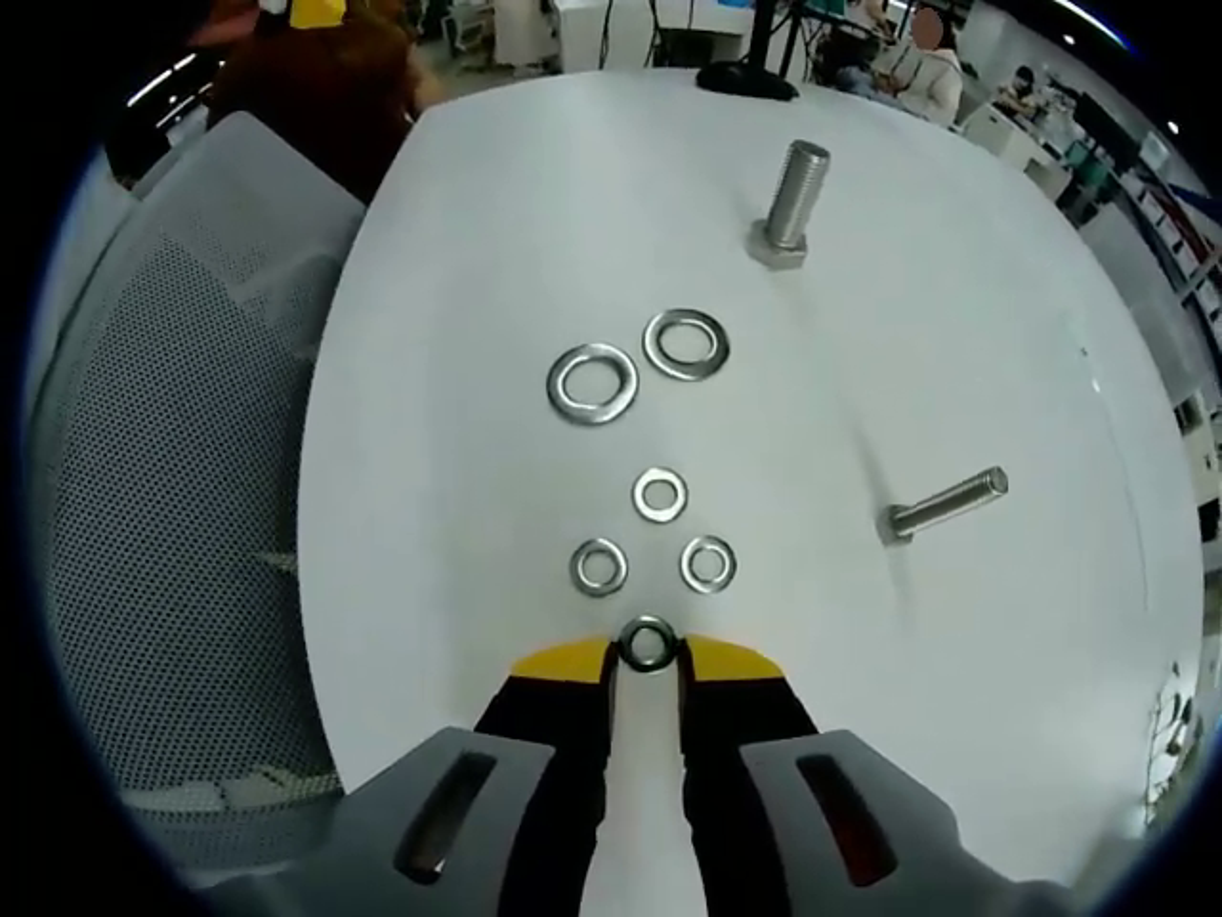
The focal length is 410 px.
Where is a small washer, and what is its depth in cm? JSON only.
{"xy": [707, 543], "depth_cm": 13.5}
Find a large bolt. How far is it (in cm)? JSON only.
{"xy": [778, 237], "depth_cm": 16.7}
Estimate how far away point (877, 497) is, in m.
0.139
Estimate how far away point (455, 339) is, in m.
0.166
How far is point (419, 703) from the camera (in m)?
0.116
